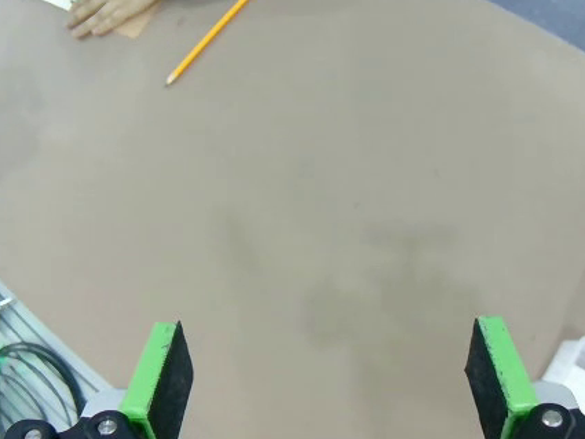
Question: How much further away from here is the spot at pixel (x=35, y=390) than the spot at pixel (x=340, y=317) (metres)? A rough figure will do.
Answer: 0.22

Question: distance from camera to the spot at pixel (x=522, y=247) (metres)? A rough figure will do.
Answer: 0.46

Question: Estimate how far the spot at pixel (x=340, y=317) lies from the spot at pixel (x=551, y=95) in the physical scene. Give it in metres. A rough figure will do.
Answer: 0.33

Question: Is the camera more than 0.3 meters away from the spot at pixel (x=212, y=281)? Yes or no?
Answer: Yes

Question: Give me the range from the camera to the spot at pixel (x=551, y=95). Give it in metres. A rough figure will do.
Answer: 0.47

